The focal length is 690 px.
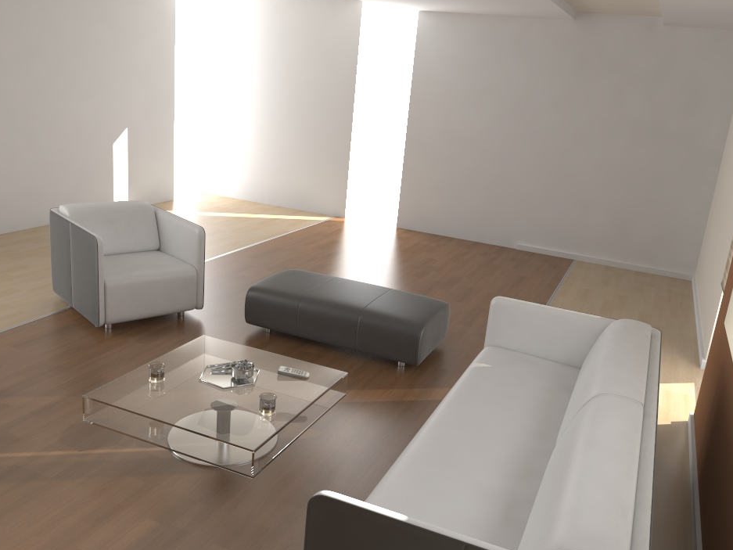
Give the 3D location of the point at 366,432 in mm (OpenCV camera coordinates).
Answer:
(0, 823, 3629)

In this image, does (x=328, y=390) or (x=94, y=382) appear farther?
(x=94, y=382)

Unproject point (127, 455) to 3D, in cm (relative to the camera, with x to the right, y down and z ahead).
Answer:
(-111, 84, 323)

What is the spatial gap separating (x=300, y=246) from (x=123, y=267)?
8.89ft

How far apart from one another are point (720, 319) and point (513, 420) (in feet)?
4.88

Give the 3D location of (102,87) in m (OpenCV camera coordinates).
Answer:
(-2.82, -2.01, 7.47)

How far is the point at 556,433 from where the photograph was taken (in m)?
3.02

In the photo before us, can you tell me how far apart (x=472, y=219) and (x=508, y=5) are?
99.2 inches

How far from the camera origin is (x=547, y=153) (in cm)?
762

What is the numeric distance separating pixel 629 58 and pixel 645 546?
6.32m

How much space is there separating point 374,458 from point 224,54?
695 centimetres

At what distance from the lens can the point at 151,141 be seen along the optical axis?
8.33 meters

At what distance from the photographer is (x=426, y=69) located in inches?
313

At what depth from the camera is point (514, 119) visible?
303 inches

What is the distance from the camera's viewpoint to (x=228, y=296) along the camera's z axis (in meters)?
5.51

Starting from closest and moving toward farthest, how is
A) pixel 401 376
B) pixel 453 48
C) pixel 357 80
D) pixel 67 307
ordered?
pixel 401 376
pixel 67 307
pixel 453 48
pixel 357 80

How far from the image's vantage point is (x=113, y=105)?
765 centimetres

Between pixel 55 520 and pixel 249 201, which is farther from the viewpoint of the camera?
pixel 249 201

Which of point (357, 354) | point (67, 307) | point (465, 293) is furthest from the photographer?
point (465, 293)

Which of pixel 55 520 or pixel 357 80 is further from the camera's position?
pixel 357 80

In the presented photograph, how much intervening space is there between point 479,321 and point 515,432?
2.52 meters

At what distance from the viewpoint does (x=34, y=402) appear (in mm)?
3629

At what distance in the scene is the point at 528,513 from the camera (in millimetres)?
2439
